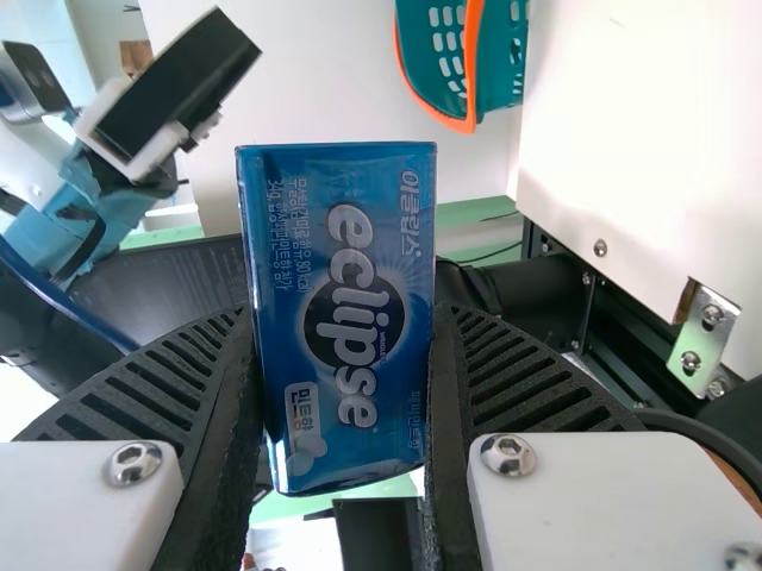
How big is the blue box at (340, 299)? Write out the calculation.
True span ≈ 7.3 cm
Edge pixels: (336, 143), (346, 486)
Span in the image = √((346 − 336)² + (486 − 143)²) = 343 px
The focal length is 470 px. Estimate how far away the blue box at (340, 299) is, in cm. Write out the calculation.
Depth = focal length × true span / span in the image = 470 × 7.3 / 343 = 10.0 cm
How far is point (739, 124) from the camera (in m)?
0.244
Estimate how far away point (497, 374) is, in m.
0.090
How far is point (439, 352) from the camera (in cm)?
9.6
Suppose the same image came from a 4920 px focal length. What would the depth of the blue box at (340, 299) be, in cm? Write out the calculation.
Depth = focal length × true span / span in the image = 4920 × 7.3 / 343 = 104.7 cm
